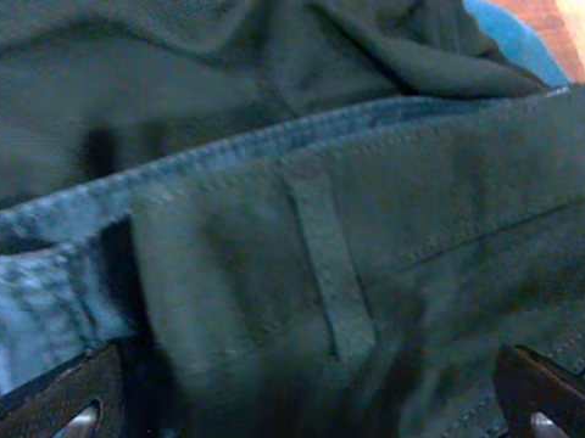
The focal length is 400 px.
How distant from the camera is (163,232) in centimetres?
9.6

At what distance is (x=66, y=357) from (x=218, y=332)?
0.033 meters

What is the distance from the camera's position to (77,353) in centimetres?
9.2

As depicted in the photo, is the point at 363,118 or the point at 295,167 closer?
the point at 295,167

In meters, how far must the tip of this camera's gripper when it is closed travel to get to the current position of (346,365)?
0.019

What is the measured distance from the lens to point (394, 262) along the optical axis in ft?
0.383

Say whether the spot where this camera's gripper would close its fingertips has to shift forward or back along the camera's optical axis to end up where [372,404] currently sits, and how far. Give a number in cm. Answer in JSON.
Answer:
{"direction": "forward", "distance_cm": 1.9}

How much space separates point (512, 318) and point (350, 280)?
6.4cm

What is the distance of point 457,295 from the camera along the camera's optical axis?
124 mm

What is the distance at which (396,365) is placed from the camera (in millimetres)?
116

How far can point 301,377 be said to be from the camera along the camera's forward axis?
10.6 centimetres

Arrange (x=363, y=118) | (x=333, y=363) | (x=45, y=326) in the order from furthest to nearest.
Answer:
1. (x=363, y=118)
2. (x=333, y=363)
3. (x=45, y=326)

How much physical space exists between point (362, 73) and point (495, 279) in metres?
0.086

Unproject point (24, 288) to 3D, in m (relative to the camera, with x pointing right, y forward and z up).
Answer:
(-0.055, 0.085, -0.014)

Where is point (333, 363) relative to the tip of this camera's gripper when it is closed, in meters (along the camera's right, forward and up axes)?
(0.005, 0.014, -0.005)

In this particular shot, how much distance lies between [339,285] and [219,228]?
0.119ft

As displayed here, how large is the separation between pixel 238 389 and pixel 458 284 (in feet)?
0.246

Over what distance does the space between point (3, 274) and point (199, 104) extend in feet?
0.222

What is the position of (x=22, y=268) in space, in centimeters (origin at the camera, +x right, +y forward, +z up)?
(-5.5, 8.4, -1.0)

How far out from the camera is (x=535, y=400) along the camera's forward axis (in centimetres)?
7.7

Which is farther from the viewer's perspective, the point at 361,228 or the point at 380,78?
the point at 380,78

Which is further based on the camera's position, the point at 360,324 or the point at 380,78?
the point at 380,78

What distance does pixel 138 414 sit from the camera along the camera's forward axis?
99 mm

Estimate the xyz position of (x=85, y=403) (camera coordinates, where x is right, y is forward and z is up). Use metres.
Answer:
(-0.041, 0.082, -0.037)

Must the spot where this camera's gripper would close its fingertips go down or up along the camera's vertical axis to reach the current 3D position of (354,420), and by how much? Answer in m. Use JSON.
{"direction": "down", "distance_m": 0.023}

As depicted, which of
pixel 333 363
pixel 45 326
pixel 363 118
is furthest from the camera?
pixel 363 118

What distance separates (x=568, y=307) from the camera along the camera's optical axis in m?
0.137
